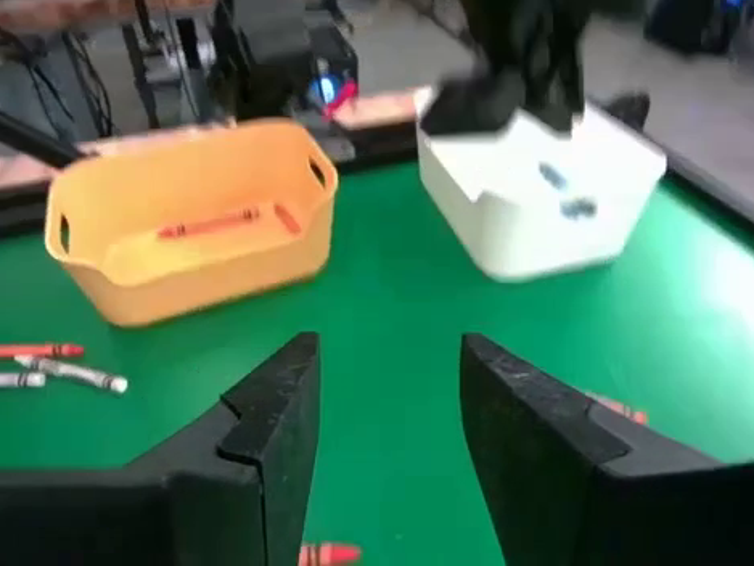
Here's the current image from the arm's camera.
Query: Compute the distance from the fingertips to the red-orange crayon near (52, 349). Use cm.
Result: 34.3
